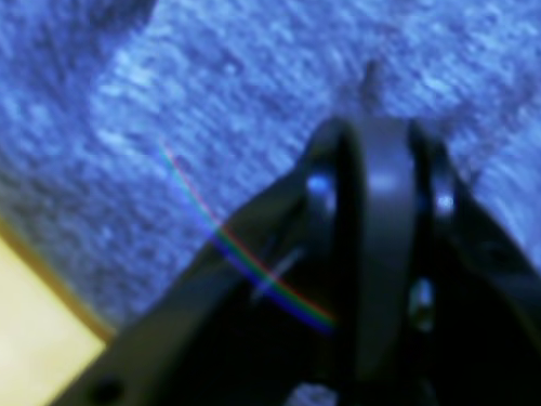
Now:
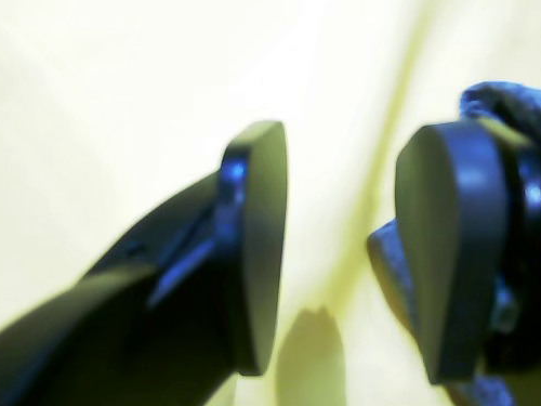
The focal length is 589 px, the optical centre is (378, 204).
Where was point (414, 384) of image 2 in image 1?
[4, 319]
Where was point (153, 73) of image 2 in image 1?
out of view
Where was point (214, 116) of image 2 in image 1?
out of view
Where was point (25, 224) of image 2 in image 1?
out of view
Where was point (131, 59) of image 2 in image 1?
out of view
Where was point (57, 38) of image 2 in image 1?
out of view
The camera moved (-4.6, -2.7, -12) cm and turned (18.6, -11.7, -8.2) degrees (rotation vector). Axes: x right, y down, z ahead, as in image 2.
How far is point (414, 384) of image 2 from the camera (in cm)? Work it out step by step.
In image 1: (4, 319)
Lens distortion: small
Without the rotation = (4, 319) rotated by (-18.6, 11.7, 8.2) degrees = (102, 464)
Parallax in x = 102 - 414 = -312 px
Pixels from centre = 102 - 378 = -276 px
Depth = (focal length * move right - pixels from centre * move ahead) / parallax = (589 * (-4.6) - (-276) * (-12)) / (-312) = (-2709.4 - 3312) / (-312) = -6021.4 / (-312) = 19.3 cm
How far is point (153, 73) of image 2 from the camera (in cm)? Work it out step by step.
In image 1: out of view, so can't triangulate
Depth: about 19.2 cm
